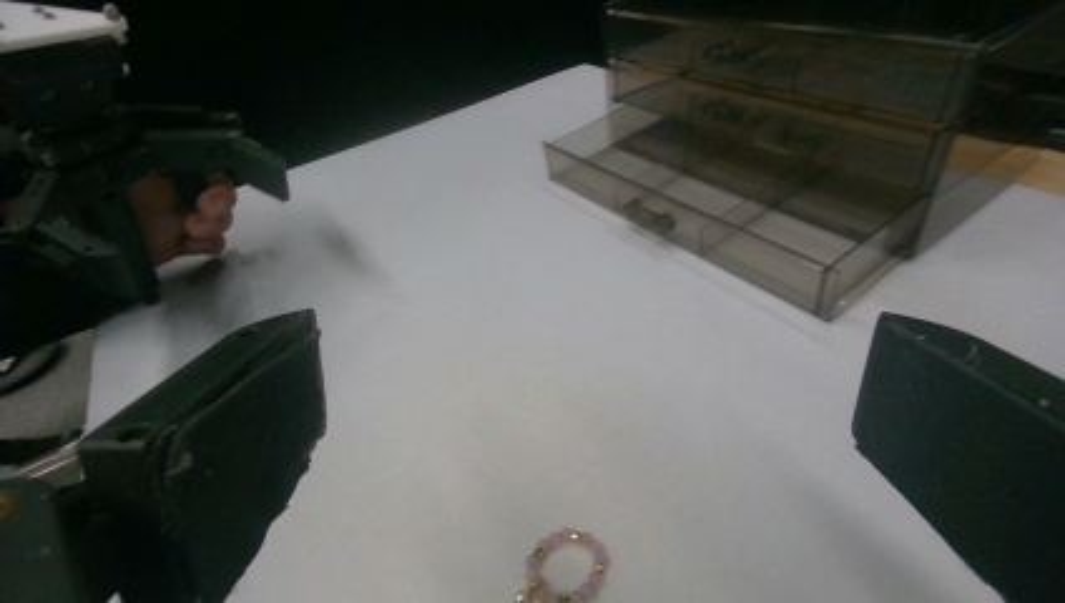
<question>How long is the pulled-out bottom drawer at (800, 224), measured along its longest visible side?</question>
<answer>Estimated 22.1 cm.</answer>
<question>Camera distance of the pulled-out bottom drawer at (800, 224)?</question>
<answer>Maybe 31.6 cm.</answer>
